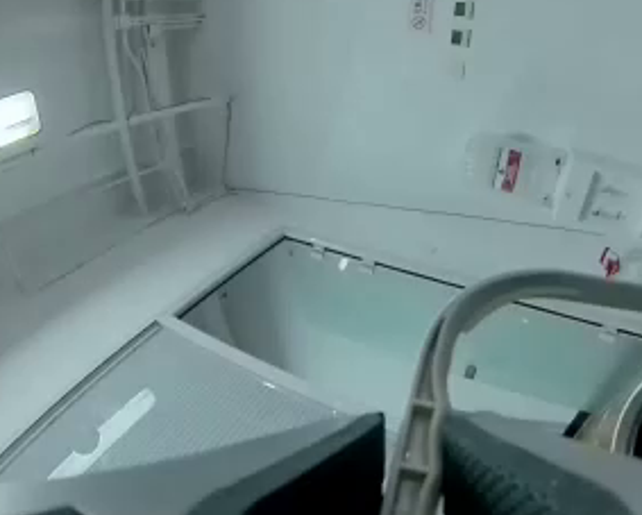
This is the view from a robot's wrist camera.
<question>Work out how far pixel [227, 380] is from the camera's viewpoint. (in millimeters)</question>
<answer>I'd estimate 1194 mm.</answer>
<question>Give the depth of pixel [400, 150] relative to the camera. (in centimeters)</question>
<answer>173.2 cm or so.</answer>
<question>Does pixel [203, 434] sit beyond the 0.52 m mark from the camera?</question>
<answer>Yes.</answer>
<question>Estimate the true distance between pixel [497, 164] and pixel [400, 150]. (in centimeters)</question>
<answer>Looks like 58.3 cm.</answer>
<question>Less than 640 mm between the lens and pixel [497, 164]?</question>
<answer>No.</answer>
